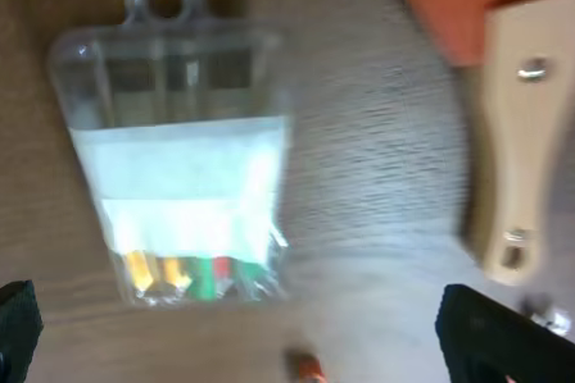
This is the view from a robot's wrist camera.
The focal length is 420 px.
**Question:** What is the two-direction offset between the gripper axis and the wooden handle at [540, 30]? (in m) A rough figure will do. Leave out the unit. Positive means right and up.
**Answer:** (0.10, 0.05)

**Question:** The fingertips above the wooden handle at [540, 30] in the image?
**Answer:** no

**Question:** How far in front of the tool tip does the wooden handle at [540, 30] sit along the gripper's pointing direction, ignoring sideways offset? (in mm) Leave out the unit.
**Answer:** 70

